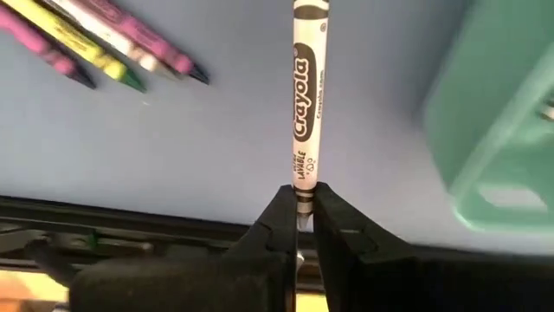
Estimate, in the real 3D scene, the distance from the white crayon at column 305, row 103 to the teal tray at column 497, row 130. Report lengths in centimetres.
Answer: 6.5 centimetres
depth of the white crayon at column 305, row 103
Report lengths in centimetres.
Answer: 8.0 centimetres
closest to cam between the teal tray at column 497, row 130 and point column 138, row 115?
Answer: the teal tray at column 497, row 130
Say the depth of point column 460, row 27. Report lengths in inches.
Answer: 5.0 inches
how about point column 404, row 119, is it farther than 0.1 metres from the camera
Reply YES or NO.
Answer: YES
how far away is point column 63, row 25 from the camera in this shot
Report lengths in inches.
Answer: 4.7 inches
